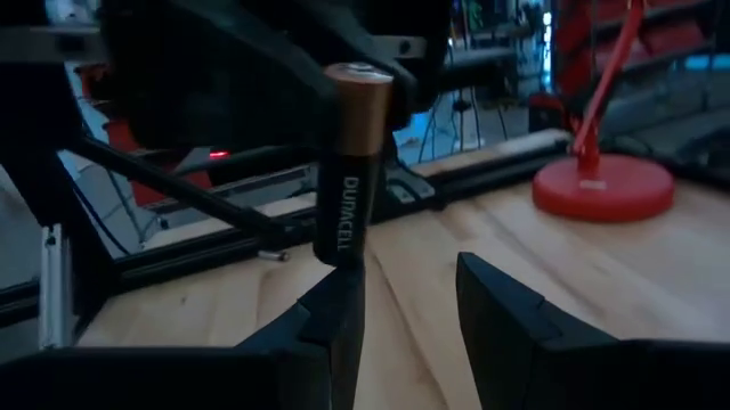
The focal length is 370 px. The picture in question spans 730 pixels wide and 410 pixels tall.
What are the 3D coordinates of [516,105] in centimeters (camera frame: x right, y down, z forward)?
(146.2, -100.1, 365.1)

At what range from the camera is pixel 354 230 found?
9.4 cm

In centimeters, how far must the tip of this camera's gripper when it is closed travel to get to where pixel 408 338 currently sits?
21.7

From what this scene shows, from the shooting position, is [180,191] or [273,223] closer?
[180,191]

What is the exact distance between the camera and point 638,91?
3068 millimetres

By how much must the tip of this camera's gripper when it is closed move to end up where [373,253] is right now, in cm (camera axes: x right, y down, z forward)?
(-0.4, 3.6, 32.8)

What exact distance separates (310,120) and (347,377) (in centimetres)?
5.4

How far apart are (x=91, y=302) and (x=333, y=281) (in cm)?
48.7

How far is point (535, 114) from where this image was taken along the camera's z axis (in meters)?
3.061

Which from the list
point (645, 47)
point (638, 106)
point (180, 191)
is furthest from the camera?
point (638, 106)

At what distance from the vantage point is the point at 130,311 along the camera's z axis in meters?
0.426

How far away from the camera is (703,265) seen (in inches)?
12.42

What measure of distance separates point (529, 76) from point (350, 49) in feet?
13.203

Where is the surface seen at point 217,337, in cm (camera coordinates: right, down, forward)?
(-14.5, 12.6, 35.4)

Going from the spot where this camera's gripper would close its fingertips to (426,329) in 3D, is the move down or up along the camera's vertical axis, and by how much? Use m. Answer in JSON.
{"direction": "down", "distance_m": 0.085}

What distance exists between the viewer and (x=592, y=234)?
1.276 feet

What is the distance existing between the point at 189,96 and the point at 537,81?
155.79 inches

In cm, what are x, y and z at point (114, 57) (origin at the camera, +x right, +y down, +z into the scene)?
(-7.0, -4.1, 10.2)

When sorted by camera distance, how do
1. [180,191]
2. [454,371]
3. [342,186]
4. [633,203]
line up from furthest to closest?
1. [180,191]
2. [633,203]
3. [454,371]
4. [342,186]

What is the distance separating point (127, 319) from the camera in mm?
413

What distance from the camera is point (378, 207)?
505 mm

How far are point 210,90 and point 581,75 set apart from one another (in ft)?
10.814

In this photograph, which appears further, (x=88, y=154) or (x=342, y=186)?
(x=88, y=154)

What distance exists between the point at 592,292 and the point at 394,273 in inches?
7.16

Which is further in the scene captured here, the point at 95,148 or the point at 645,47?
the point at 645,47

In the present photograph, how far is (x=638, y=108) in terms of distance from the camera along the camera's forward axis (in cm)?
307.0

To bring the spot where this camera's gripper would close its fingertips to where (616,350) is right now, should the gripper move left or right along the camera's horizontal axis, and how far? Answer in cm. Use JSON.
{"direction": "right", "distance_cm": 1.8}
